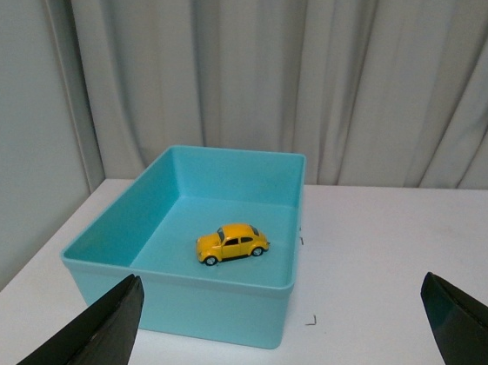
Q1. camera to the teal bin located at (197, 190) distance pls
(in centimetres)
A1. 63.0 centimetres

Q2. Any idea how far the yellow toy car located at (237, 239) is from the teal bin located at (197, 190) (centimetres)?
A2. 19.0 centimetres

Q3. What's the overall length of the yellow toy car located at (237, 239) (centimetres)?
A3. 9.9 centimetres

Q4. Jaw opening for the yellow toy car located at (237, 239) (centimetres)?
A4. 4.7 centimetres

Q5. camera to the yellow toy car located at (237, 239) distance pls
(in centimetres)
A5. 47.2 centimetres

